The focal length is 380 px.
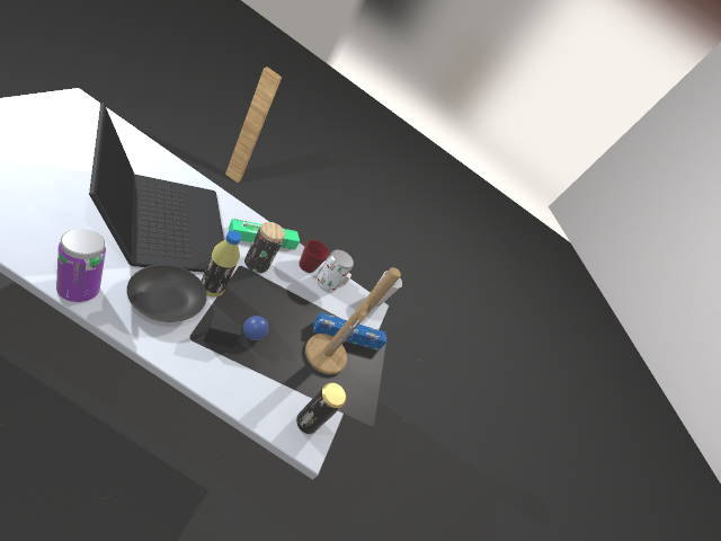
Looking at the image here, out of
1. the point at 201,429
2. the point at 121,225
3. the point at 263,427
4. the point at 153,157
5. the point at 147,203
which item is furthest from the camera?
the point at 201,429

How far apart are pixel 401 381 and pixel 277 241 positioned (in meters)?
1.186

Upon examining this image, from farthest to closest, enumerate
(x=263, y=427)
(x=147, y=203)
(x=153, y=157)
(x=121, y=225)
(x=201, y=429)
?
(x=201, y=429) > (x=153, y=157) > (x=147, y=203) > (x=121, y=225) > (x=263, y=427)

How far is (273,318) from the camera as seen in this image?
966 mm

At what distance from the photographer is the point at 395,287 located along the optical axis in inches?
44.66

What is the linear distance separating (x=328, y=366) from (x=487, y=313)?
207.1 cm

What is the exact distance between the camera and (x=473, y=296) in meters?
2.817

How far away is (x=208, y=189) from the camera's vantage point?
1150mm

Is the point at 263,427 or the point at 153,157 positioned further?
the point at 153,157

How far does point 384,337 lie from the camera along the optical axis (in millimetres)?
1061

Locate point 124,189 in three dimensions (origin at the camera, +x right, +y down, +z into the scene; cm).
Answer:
(-55.8, -19.0, 90.7)

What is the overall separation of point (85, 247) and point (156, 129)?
188.1cm

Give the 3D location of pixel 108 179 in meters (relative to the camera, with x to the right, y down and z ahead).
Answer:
(-0.527, -0.190, 0.803)

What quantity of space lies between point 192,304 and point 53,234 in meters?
0.318

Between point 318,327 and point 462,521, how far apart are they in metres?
1.163

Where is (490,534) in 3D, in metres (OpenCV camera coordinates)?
(0.536, 1.088, 1.580)

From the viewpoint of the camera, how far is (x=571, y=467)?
6.938ft

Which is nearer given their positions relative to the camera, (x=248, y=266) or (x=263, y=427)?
(x=263, y=427)

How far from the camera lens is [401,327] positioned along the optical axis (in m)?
2.171

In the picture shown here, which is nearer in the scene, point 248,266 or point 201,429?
point 248,266

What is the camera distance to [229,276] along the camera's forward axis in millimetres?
890

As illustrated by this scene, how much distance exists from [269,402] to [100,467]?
2.205 feet

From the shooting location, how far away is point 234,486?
4.029 ft
